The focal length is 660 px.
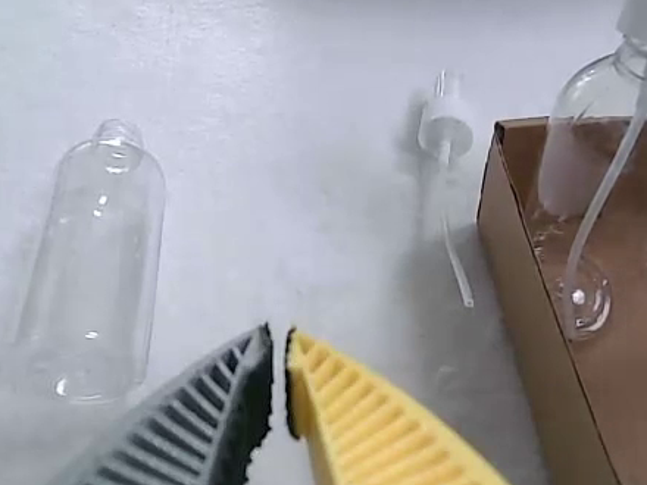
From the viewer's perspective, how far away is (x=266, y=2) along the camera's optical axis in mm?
380

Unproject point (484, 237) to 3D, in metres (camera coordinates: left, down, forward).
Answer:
(-0.062, -0.002, 0.254)

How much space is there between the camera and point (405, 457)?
3.95 inches

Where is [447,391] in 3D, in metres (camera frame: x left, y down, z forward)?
(-0.041, 0.049, 0.220)

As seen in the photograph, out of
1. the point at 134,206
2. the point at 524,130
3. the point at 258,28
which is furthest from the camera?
the point at 258,28

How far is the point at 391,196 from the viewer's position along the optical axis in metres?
0.277

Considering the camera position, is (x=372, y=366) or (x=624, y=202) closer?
(x=624, y=202)

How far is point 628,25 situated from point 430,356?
121mm

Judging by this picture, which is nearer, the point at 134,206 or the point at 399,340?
the point at 399,340

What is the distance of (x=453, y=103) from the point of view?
0.300 metres

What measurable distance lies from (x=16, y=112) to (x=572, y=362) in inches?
10.91

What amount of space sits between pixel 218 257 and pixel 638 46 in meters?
0.164

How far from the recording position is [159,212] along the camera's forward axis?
0.903 ft

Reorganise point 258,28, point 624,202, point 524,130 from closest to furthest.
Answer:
point 624,202 < point 524,130 < point 258,28

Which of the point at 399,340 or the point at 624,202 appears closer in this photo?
the point at 624,202

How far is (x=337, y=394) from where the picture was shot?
0.116 meters

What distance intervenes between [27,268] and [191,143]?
3.52 inches

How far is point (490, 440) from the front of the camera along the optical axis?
0.209 metres

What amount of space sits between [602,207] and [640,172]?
15mm

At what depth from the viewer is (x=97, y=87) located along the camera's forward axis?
1.093 feet

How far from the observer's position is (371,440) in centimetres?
10.4

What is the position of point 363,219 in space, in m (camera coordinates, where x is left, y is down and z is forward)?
(-0.016, -0.009, 0.269)
